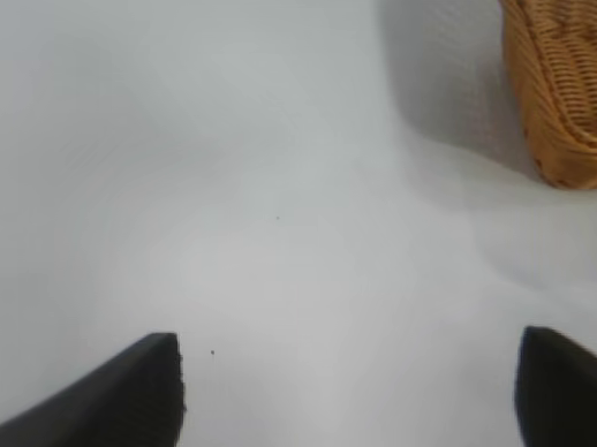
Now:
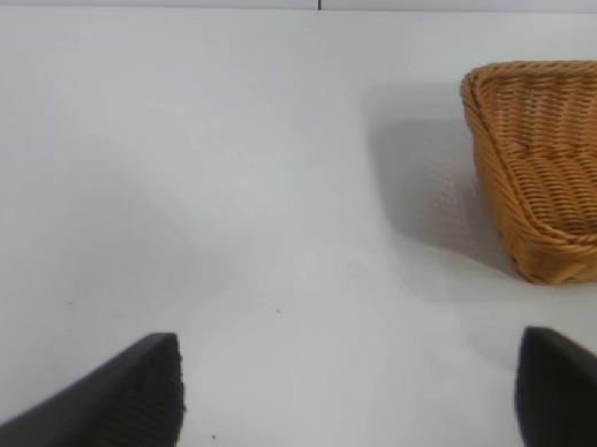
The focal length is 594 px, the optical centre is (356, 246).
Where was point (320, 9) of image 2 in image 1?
out of view
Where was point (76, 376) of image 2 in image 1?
[63, 286]
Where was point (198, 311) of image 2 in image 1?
[191, 216]
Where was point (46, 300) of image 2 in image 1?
[24, 201]
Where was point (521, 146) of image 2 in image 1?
[556, 24]
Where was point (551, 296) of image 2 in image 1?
[576, 203]
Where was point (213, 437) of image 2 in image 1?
[212, 352]
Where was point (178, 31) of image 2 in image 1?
out of view
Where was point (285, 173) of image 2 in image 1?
[283, 53]
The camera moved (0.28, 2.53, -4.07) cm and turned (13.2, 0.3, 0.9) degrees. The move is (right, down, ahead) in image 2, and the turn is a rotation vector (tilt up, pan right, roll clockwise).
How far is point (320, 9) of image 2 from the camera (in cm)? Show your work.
Same point in image 1: out of view, so can't triangulate
Depth by eye ≈ 66.9 cm
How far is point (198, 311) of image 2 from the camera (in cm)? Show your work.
Same point in image 1: (191, 216)
Lens distortion: small
Corrected for the turn = (191, 216) rotated by (-13.2, -0.3, -0.9) degrees = (186, 357)
Parallax in y = 357 - 311 = 46 px
Pixels from centre = 357 - 246 = 111 px
Depth = (focal length · move down - pixels from centre · move ahead) / parallax = (594 · 2.53 - 111 · (-4.07)) / 46 = (1502.82 - (-451.77)) / 46 = 1954.59 / 46 = 42.5 cm
